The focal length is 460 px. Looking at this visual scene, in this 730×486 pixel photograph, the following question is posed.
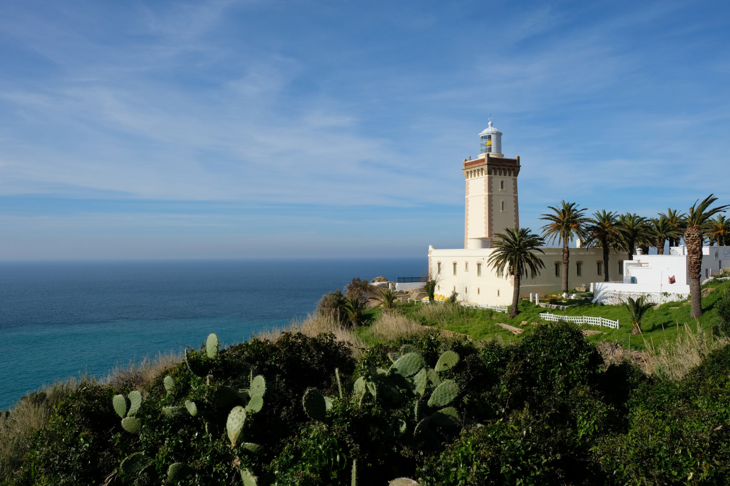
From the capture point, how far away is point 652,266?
88.3ft

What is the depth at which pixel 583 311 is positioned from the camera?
2691 cm

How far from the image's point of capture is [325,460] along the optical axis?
200 inches

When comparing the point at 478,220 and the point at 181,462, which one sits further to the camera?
the point at 478,220

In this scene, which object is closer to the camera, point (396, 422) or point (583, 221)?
point (396, 422)

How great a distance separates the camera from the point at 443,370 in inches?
357

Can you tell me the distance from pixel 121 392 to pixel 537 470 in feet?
24.9

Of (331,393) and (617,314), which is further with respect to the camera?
(617,314)

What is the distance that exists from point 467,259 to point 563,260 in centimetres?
692

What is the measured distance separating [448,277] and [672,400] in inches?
1133

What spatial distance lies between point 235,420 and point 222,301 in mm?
73701

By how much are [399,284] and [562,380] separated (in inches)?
1364

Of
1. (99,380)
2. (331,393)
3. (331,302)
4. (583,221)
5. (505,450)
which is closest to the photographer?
(505,450)

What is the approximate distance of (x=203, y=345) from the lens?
9.76m

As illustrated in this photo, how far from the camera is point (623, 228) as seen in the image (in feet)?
102

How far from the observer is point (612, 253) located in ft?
115

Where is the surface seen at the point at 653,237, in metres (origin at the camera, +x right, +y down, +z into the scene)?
(20.92, -0.41, 33.62)

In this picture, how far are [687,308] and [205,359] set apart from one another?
23.7 metres

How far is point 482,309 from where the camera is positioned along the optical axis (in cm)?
3081

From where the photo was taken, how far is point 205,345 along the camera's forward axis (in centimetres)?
1009

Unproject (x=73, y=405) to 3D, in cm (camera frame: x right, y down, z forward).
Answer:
(-488, 272, 777)

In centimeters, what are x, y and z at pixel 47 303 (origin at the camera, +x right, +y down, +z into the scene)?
(-4891, 930, 7144)

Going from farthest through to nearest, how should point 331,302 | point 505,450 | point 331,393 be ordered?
point 331,302 → point 331,393 → point 505,450
